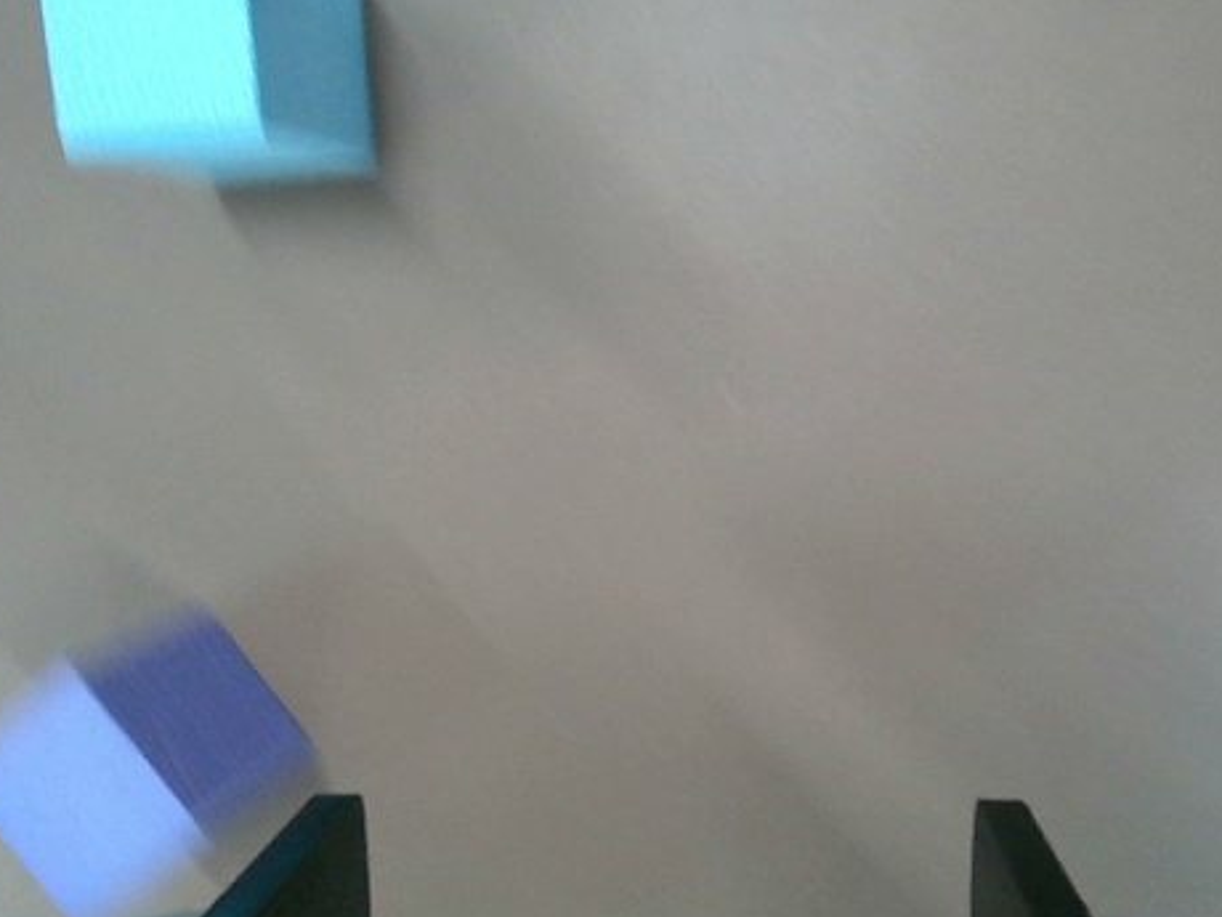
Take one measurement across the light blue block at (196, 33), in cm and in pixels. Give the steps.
True size ~ 8.4 cm
Edges: (48, 47), (363, 19)
Size in pixels = sqrt((363 - 48)**2 + (47 - 19)**2) = 316 px
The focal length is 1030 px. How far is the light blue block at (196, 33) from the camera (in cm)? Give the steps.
Distance from the camera = focal length * true size / size in pixels = 1030 * 8.4 / 316 = 27.4 cm
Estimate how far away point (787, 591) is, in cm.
32.3
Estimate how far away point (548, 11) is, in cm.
30.8
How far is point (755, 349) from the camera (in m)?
0.313
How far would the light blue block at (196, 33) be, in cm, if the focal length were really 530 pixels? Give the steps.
Distance from the camera = focal length * true size / size in pixels = 530 * 8.4 / 316 = 14.1 cm
